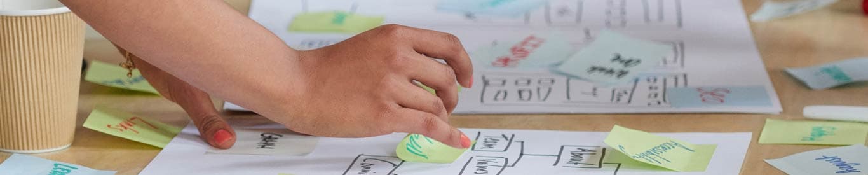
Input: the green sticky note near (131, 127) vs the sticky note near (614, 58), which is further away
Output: the sticky note
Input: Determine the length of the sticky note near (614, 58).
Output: about 0.10 m
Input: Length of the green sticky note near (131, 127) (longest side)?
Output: about 0.06 m
